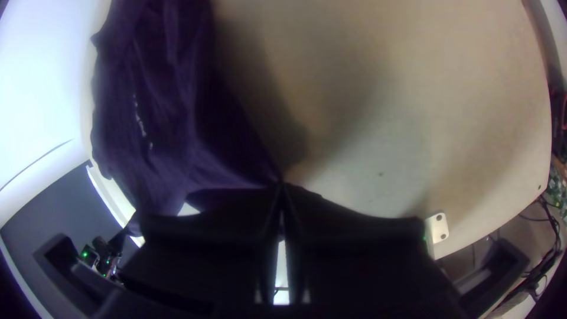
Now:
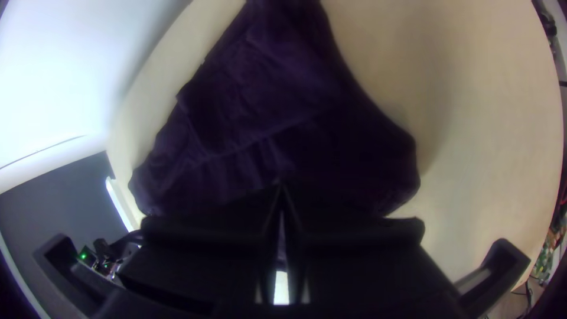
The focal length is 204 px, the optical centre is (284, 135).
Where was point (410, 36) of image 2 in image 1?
out of view
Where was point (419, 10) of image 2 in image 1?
out of view
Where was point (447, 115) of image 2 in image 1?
out of view
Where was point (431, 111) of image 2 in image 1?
out of view
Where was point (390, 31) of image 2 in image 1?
out of view
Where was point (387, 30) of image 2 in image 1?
out of view
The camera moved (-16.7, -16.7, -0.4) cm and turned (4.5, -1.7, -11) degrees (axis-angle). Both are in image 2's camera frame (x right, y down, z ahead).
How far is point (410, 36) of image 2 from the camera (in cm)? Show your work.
Match in image 1: out of view, so can't triangulate
Depth ≈ 14.6 cm
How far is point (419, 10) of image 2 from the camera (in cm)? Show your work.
Match in image 1: out of view, so can't triangulate
Depth ≈ 13.3 cm
